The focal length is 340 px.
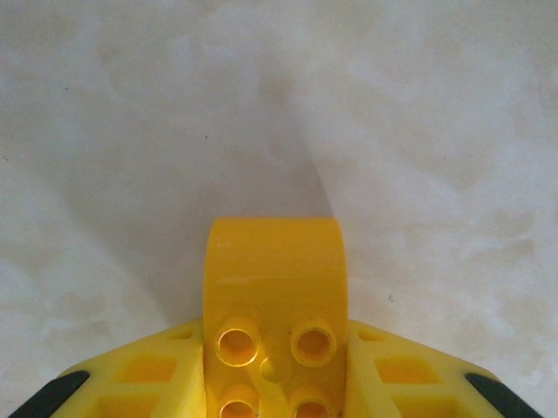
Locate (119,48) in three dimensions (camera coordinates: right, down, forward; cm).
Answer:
(-3.9, -4.2, 8.7)

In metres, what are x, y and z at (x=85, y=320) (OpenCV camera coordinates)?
(-0.053, 0.030, 0.096)

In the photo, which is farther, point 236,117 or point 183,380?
point 236,117

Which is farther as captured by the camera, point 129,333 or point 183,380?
point 129,333

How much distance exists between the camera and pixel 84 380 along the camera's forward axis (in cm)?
6.1

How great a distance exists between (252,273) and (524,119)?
7.9cm

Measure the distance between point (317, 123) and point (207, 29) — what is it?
0.037 meters

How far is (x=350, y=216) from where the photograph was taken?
9.0 cm

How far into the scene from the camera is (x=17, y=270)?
9.4 cm

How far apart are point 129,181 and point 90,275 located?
1.13 inches

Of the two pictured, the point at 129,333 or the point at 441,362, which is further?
the point at 129,333

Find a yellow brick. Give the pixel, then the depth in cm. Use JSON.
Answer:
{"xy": [272, 279], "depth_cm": 7.3}

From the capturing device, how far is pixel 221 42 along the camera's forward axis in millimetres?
86

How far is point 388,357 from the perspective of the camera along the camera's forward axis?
0.071 m

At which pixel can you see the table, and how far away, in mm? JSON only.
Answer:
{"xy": [131, 131], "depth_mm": 89}

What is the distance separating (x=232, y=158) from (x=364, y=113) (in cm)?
3.6

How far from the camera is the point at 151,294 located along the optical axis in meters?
0.094

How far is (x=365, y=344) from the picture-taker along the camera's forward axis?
0.246ft

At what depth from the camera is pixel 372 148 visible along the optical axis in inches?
3.47
